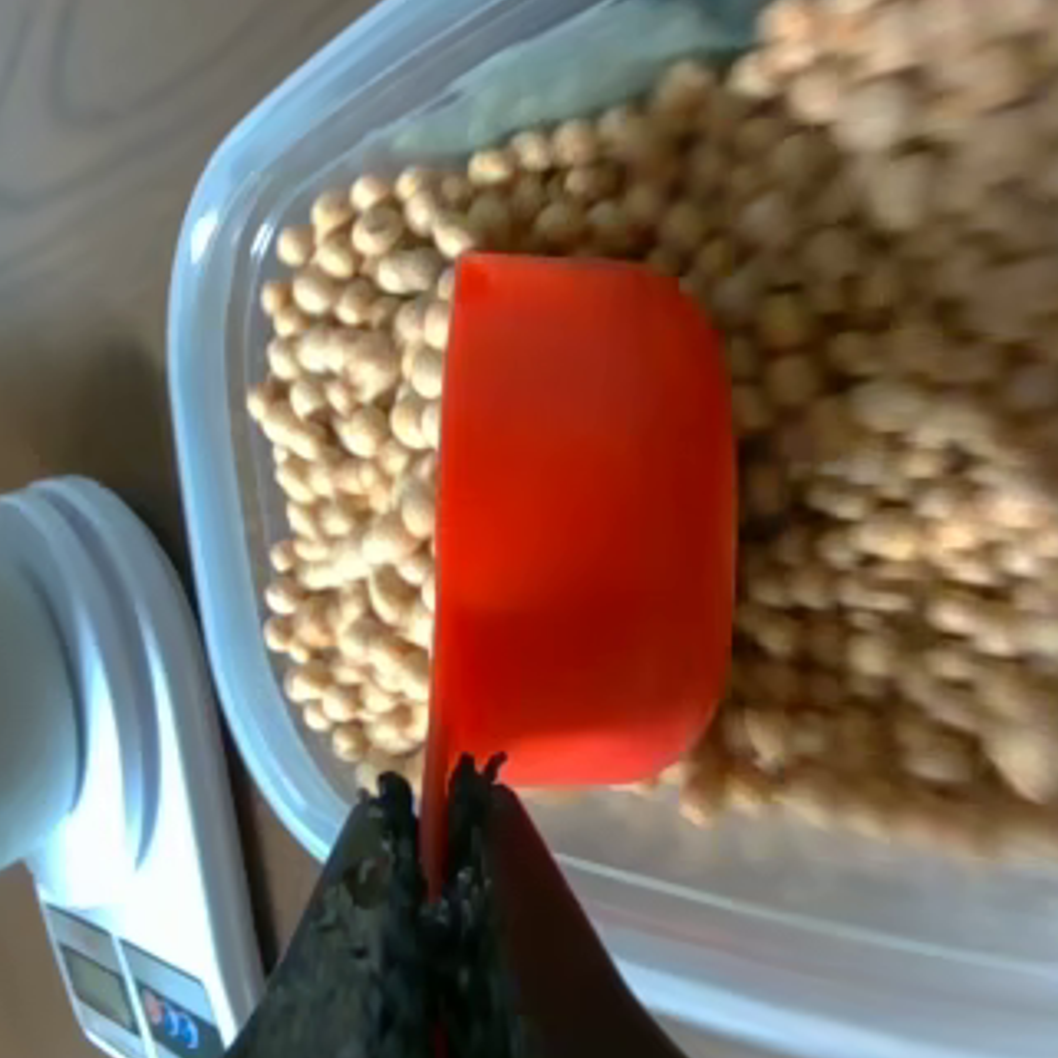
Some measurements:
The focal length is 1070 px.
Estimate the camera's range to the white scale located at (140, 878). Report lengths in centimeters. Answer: 34.5
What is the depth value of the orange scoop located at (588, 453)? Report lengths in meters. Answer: 0.105
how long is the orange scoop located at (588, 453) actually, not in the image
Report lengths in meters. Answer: 0.055
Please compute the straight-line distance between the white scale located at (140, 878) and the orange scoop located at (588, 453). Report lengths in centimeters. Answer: 29.1
